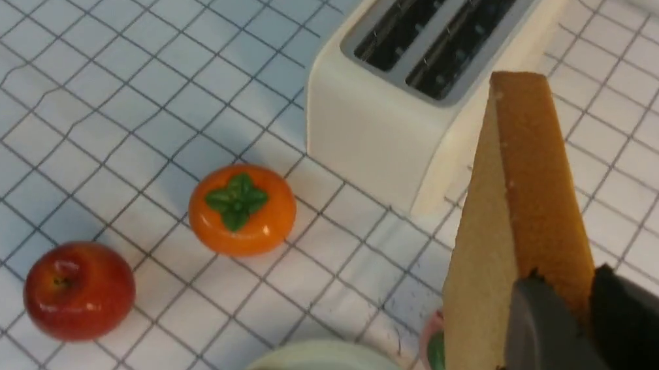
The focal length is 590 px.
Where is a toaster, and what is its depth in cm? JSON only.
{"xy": [453, 21], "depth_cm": 41.2}
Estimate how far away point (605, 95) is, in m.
0.585
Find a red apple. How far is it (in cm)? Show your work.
Position in the image: (79, 293)
Edges: (76, 242), (83, 340)
Size in the image = √((83 - 76)² + (340 - 242)²) = 98 px
True size ≈ 7.3 cm
Depth = focal length × true size / size in the image = 590 × 7.3 / 98 = 43.9 cm
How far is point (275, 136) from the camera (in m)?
0.564
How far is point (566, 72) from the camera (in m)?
0.597
